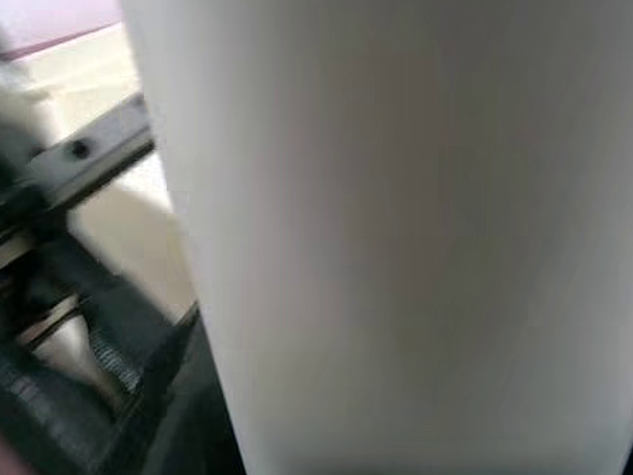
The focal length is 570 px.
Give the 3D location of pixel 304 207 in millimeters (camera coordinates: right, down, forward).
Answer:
(-1, -3, 51)

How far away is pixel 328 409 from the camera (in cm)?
6.4

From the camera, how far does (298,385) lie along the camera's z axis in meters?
0.06

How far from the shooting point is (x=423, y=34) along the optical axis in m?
0.04

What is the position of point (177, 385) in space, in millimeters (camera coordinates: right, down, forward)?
(-16, 17, 67)

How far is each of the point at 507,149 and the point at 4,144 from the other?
120 mm

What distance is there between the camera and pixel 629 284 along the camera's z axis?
0.05 metres

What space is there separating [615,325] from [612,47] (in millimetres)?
29

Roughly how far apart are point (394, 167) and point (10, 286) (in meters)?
0.11

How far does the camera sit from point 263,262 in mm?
57

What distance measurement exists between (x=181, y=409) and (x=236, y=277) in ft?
0.06

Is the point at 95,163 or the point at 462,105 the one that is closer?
the point at 462,105

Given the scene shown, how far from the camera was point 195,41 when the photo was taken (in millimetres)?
48

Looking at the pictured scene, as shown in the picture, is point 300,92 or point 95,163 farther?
point 95,163

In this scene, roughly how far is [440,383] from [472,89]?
31mm

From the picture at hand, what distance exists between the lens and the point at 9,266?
0.13 metres

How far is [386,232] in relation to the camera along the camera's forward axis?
5.1 cm

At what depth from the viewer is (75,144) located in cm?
13.7

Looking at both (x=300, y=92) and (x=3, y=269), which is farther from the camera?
(x=3, y=269)

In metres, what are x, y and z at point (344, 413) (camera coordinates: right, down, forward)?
(0.003, 0.019, 0.063)

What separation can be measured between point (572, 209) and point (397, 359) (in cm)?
2.3
